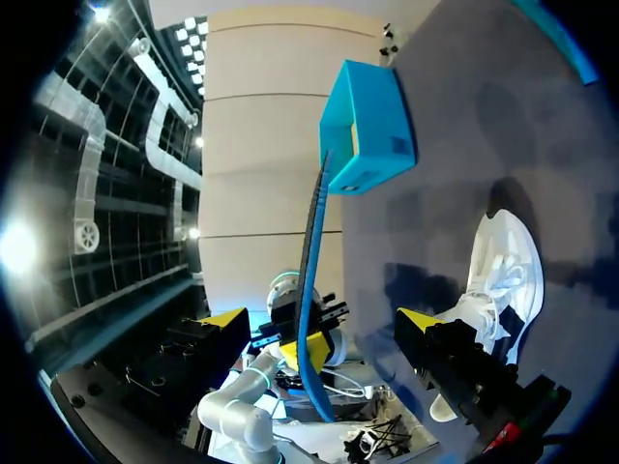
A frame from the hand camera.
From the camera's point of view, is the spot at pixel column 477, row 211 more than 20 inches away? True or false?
False
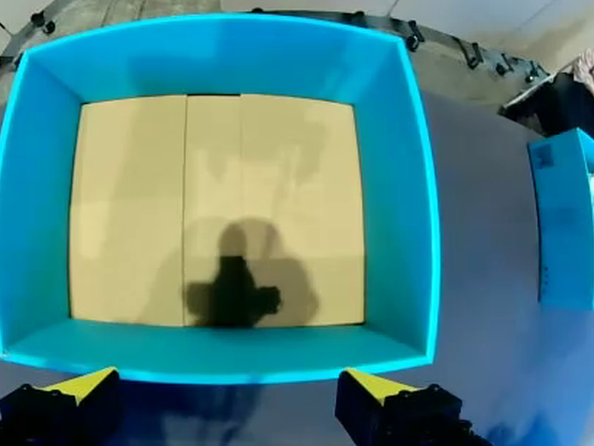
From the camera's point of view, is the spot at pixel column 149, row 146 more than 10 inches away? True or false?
True
